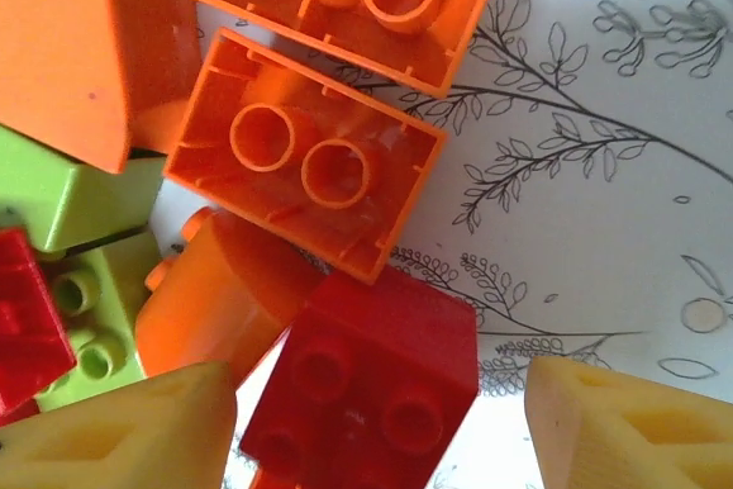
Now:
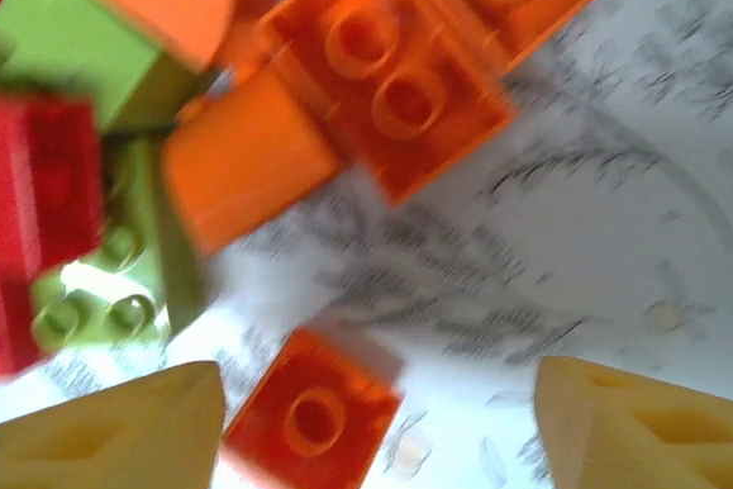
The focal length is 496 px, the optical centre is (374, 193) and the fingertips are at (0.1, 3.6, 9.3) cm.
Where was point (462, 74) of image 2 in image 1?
[385, 114]
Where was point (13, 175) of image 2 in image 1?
out of view
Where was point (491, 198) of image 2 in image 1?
[470, 222]
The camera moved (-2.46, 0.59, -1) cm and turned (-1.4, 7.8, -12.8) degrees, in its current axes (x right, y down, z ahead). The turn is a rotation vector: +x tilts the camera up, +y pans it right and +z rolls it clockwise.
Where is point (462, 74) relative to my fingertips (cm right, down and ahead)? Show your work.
Same point in image 1: (385, 114)
Lens distortion: small
Corrected for the turn = (385, 114) rotated by (1.4, -7.8, 12.8) degrees = (337, 98)
Shift in x = 337 - 462 = -125 px
Pixels from centre = 337 - 374 = -37 px
Depth = (focal length × move right - pixels from centre × move ahead) / shift = (496 × (-2.46) - (-37) × (-1)) / (-125) = (-1220.16 - 37) / (-125) = -1257.16 / (-125) = 10.1 cm
Right of the camera = (x - centre x) × depth / focal length = (462 - 374) × 10.1 / 496 = 1.8 cm
Down from the camera = (y - centre y) × depth / focal length = (74 - 193) × 10.1 / 496 = -2.4 cm
From the fingertips = (right, down, depth) - fingertips = (1.8, -2.4, 10.1) - (0.1, 3.6, 9.3) = (1.7, -6.0, 0.8) cm
If I closed now, would that point be between the fingertips? no
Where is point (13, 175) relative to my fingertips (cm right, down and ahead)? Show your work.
Same point in image 1: out of view, so can't triangulate
Depth by eye ≈ 8.5 cm
Right of the camera = (x - centre x) × depth / focal length = (13 - 374) × 8.5 / 496 = -6.2 cm
Down from the camera = (y - centre y) × depth / focal length = (175 - 193) × 8.5 / 496 = -0.3 cm
From the fingertips = (right, down, depth) - fingertips = (-6.2, -0.3, 8.5) - (0.1, 3.6, 9.3) = (-6.3, -3.9, -0.8) cm
If I closed now, would that point be between the fingertips? no
